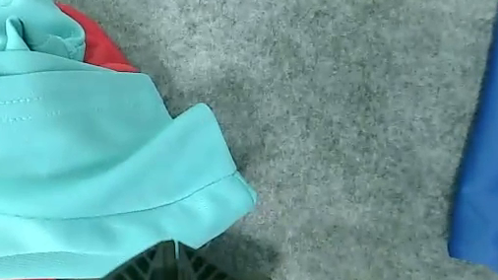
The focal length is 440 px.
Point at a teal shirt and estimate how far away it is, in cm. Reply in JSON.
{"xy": [40, 163], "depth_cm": 17.5}
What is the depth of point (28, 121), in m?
0.17
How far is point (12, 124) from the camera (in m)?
0.17
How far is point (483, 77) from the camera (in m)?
0.25
